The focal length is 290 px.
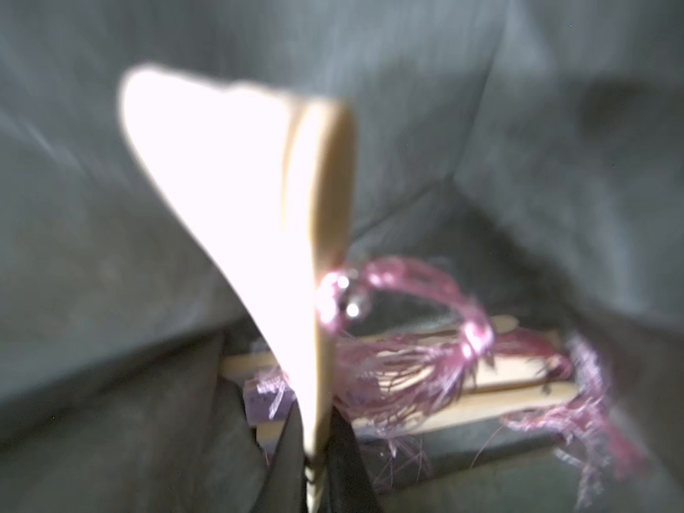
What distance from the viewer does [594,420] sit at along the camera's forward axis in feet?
0.622

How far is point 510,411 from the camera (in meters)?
0.200

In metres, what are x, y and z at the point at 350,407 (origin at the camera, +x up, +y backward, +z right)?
(-0.061, -0.126, 0.003)

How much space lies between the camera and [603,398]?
0.192 meters

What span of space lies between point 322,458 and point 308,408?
0.044 ft

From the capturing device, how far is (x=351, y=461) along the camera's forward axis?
0.223 feet

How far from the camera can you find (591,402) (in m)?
0.193

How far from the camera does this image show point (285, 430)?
77 millimetres

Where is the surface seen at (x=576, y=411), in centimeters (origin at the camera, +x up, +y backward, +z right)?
(-9.0, -19.3, 14.4)

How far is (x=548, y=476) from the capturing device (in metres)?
0.189

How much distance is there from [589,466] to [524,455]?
0.105ft

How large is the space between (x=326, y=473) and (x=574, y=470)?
19.4 cm

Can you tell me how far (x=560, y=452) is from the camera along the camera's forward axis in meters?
0.191

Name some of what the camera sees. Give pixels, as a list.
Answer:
- held fan [234, 199]
- pink tassel [403, 288]
